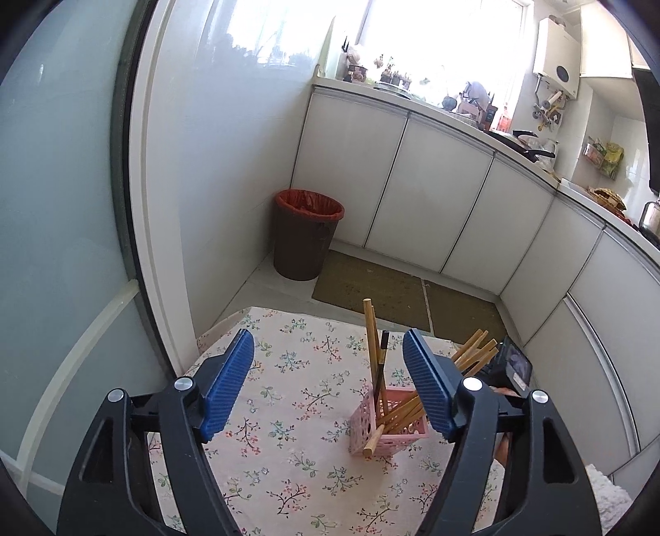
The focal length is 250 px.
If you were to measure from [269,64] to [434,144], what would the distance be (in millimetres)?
680

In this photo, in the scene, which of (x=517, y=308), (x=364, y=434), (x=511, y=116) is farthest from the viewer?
(x=511, y=116)

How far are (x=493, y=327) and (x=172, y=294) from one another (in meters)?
1.284

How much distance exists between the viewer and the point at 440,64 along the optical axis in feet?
3.565

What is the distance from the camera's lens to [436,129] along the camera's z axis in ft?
2.695

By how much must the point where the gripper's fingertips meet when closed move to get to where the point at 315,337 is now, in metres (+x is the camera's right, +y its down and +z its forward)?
(-0.027, 0.089, 0.326)

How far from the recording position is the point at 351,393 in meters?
0.379

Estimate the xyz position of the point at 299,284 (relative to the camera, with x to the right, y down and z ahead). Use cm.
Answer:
(-11.7, 5.7, 98.2)

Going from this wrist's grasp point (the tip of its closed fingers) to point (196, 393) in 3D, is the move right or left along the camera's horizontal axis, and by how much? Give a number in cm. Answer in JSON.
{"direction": "left", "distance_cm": 4.6}

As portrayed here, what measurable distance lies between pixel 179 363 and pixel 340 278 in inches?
31.41

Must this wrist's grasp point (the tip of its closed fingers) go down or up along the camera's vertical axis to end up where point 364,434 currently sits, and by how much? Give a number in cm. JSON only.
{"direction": "down", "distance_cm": 17.0}

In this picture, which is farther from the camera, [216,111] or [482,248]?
[482,248]

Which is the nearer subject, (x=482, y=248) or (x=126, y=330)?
(x=126, y=330)

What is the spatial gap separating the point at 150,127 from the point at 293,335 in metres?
0.393

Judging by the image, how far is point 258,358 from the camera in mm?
394

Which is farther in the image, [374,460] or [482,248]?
[482,248]

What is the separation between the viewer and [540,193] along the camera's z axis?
0.826 m

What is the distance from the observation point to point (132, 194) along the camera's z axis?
0.540 feet

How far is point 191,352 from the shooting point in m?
0.369

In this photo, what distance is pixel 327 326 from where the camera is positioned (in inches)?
18.99

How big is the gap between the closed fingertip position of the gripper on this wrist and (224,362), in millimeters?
58

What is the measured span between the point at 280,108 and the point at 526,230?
3.817ft

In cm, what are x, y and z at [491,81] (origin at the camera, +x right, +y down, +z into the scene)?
(104.8, -122.0, 104.4)

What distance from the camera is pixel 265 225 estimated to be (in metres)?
0.933

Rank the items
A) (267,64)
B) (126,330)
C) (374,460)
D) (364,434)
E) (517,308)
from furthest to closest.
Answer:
1. (517,308)
2. (267,64)
3. (374,460)
4. (364,434)
5. (126,330)

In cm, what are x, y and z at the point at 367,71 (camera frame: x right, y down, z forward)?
(22.4, -117.3, 116.0)

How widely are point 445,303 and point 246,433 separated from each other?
1.062 meters
